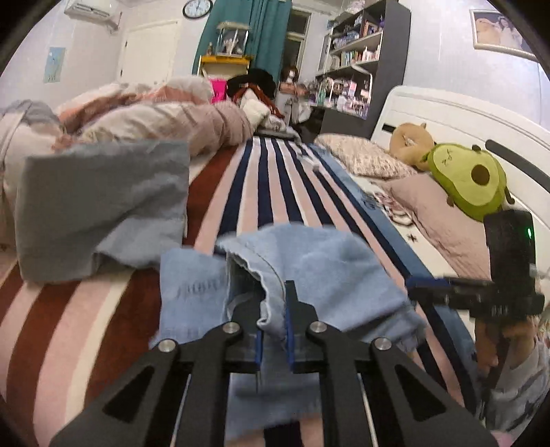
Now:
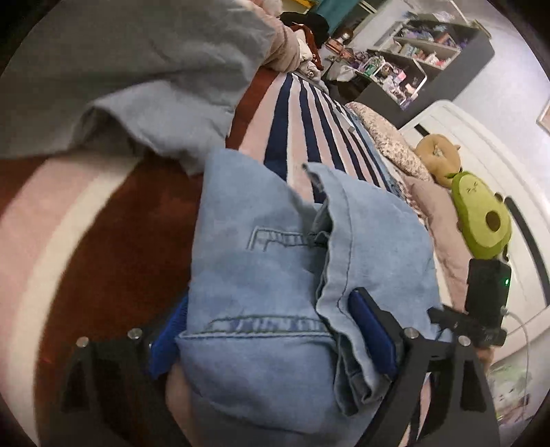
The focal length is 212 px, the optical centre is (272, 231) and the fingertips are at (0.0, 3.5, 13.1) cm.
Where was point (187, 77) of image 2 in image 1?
[143, 208]
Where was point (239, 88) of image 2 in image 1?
[180, 199]
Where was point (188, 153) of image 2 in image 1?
[154, 262]
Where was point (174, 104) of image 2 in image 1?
[140, 230]
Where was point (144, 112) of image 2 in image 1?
[124, 244]
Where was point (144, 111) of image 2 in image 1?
[123, 244]
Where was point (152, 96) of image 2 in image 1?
[126, 230]
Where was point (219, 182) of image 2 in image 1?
[165, 275]
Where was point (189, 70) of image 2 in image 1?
[141, 203]
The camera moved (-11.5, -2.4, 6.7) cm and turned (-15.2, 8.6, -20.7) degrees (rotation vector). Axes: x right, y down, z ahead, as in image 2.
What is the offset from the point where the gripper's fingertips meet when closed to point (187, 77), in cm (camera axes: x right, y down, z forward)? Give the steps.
In image 1: (143, 208)
Lens distortion: too large to triangulate
Depth ≈ 15.7 cm
Right of the camera ≈ -8.6 cm
Down from the camera ≈ -15.4 cm
From the fingertips = (right, down, depth) - fingertips = (-8.6, -15.4, 15.7) - (0.0, 3.5, 13.1) = (-8.6, -18.9, 2.6) cm
Is that point where the fingertips would close? no
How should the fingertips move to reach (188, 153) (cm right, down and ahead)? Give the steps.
In image 1: (154, 262)
Lens distortion: too large to triangulate
Depth ≈ 14.2 cm
Right of the camera ≈ -6.3 cm
Down from the camera ≈ -5.9 cm
From the fingertips = (right, down, depth) - fingertips = (-6.3, -5.9, 14.2) - (0.0, 3.5, 13.1) = (-6.3, -9.4, 1.1) cm
Is that point where the fingertips would close? no
